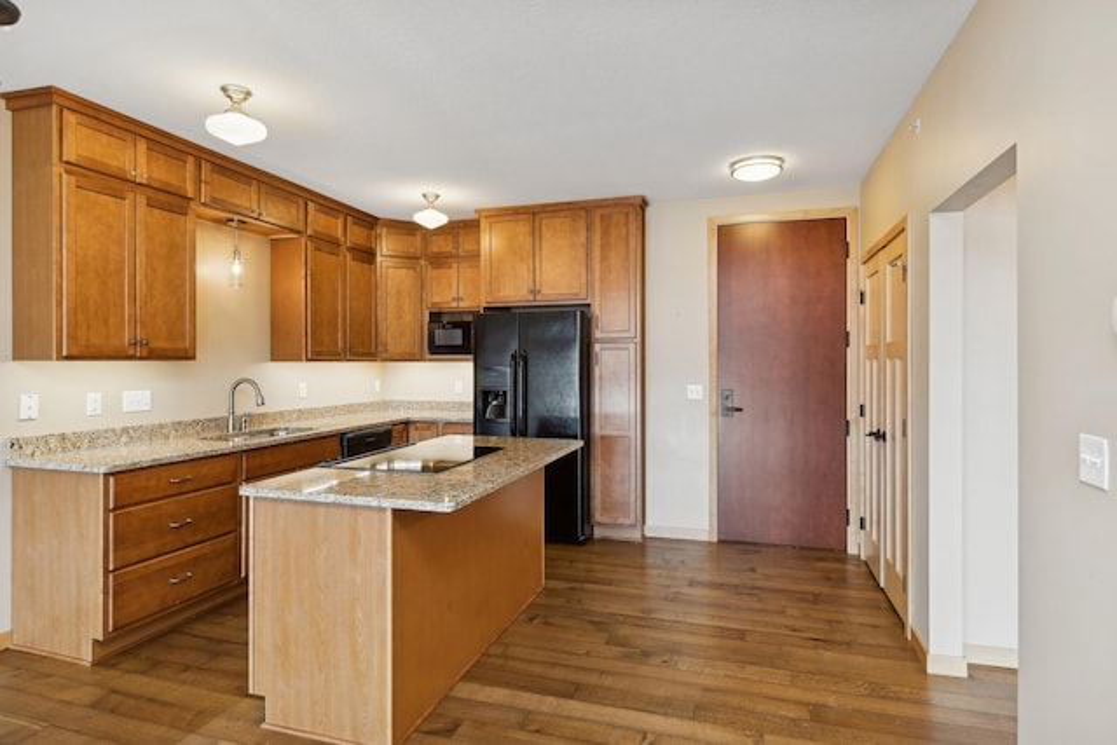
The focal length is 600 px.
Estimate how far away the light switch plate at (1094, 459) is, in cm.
135.5
